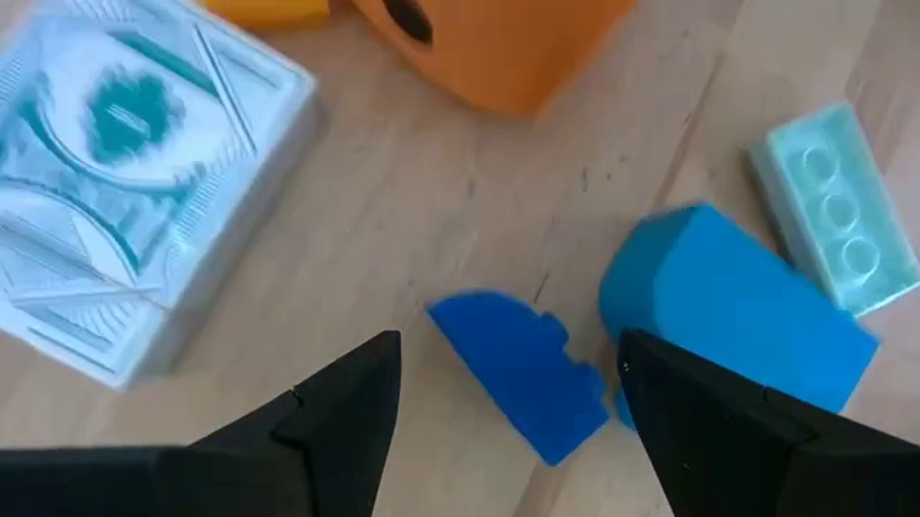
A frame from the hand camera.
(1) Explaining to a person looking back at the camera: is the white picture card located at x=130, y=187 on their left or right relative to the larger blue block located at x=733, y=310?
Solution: right
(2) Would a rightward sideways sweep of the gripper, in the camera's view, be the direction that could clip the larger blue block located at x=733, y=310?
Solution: yes
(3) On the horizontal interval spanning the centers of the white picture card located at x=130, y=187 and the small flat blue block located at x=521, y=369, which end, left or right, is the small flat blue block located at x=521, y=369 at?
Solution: right
